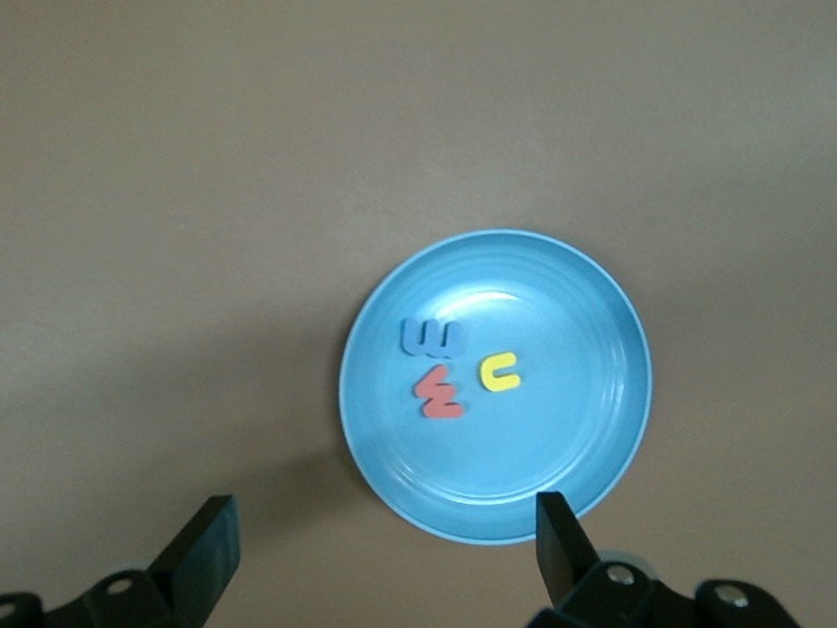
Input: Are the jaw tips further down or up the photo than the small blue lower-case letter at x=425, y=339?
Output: down
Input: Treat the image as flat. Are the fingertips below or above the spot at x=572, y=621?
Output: above
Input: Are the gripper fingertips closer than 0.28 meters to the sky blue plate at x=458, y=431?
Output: yes
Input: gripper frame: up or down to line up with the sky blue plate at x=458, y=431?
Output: down
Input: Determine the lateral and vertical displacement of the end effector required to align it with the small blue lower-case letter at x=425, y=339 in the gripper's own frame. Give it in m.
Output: 0.015 meters to the right, 0.027 meters up
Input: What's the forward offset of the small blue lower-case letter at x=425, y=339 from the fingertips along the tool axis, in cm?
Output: approx. 16.0 centimeters
